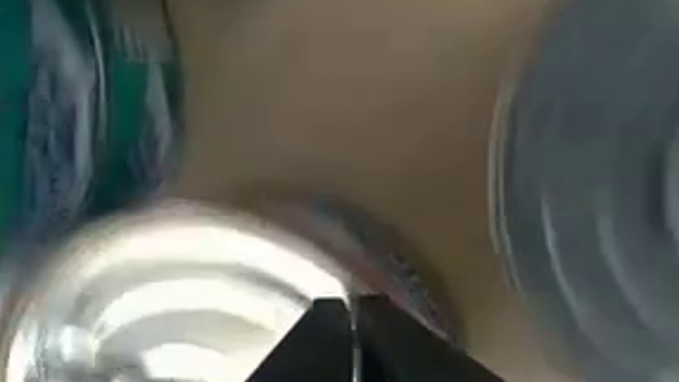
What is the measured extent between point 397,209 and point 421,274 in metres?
0.013

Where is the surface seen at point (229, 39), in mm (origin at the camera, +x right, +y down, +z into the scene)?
(-22, -29, 148)

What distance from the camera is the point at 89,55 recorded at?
11.7cm

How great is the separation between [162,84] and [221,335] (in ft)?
0.166

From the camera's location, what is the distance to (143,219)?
120 mm

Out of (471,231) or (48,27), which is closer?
(48,27)

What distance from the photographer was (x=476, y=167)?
140mm

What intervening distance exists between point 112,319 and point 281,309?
1.08 inches

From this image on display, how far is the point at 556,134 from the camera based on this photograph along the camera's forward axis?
0.106 m

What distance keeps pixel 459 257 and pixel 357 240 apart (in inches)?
0.74

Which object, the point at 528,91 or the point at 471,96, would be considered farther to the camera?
the point at 471,96

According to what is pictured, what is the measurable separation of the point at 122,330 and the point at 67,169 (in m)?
0.027

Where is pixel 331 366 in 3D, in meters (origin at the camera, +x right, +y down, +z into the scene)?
(-0.001, 0.019, 0.081)

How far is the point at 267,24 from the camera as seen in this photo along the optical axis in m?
0.145

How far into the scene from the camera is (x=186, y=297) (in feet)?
0.388

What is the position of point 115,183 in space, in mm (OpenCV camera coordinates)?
(-38, -1, 127)

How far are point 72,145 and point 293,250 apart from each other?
1.47 inches

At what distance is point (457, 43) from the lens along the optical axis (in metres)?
0.138

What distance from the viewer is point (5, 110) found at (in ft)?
0.326

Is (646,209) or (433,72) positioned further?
(433,72)

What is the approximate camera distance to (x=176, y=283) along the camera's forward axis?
0.389ft
